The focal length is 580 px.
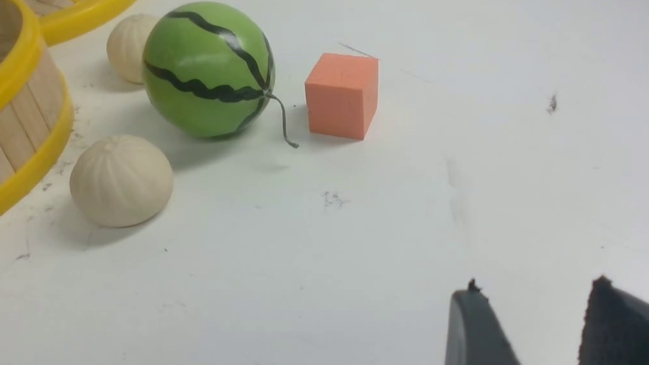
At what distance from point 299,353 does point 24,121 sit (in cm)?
20.5

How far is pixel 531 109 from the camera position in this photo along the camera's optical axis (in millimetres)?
354

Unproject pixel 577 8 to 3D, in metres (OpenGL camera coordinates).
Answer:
(0.182, 0.126, -0.433)

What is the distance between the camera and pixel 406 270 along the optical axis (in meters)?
0.27

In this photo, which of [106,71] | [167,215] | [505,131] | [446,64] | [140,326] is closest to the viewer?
[140,326]

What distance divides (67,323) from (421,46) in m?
0.29

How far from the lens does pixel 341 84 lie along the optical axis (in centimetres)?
32.7

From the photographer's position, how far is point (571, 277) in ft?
0.87

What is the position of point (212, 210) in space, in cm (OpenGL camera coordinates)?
(-6.0, -1.5, -31.3)

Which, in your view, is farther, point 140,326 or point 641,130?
point 641,130

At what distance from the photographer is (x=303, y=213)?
0.31 meters

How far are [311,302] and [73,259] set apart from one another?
0.417 feet

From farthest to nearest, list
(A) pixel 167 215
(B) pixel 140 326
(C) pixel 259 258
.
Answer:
1. (A) pixel 167 215
2. (C) pixel 259 258
3. (B) pixel 140 326

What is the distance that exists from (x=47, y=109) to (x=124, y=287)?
0.13 metres

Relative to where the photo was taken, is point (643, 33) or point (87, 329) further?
point (643, 33)

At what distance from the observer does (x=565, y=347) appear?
24.0cm

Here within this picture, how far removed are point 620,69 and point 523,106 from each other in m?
0.07

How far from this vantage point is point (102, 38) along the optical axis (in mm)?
464

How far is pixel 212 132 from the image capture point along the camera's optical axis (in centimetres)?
34.3

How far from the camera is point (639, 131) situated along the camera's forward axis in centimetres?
33.2

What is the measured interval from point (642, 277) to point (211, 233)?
202 millimetres

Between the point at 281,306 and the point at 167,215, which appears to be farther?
the point at 167,215

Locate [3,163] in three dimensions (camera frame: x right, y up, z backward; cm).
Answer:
(-17.6, 1.0, -31.6)
